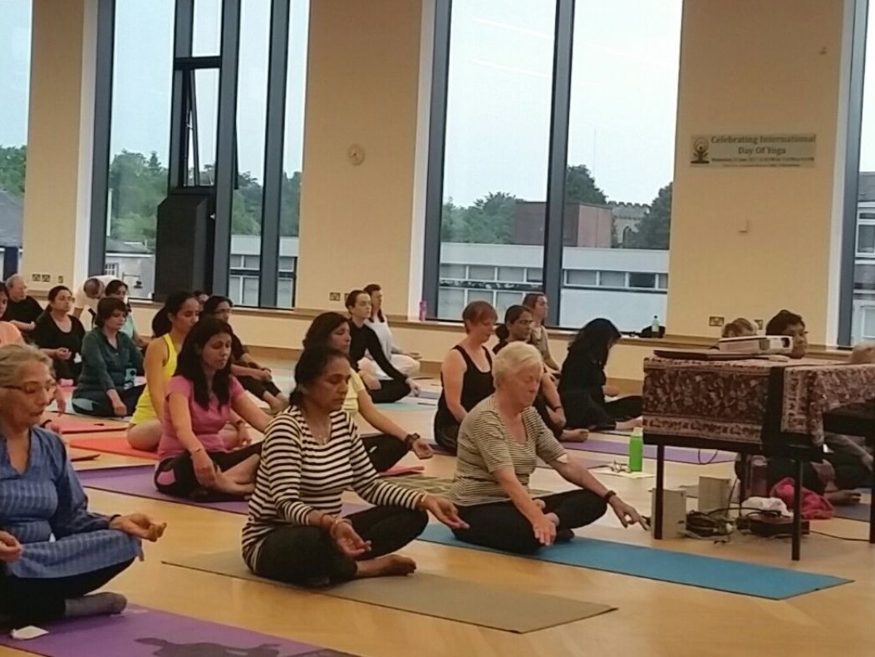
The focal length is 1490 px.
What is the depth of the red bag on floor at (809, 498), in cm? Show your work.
Endpoints: (774, 485), (832, 516)
Physical span ≈ 29.4 cm
Span in pixels = √((832 - 774)² + (516 - 485)²) = 66 px
Distance from the camera = focal length × physical span / span in pixels = 1490 × 29.4 / 66 = 663.7 cm
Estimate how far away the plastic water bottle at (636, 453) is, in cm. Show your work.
Endpoints: (636, 427), (635, 473)
Physical span ≈ 24.0 cm
Span in pixels = √((636 - 635)² + (473 - 427)²) = 46 px
Distance from the camera = focal length × physical span / span in pixels = 1490 × 24.0 / 46 = 777.4 cm
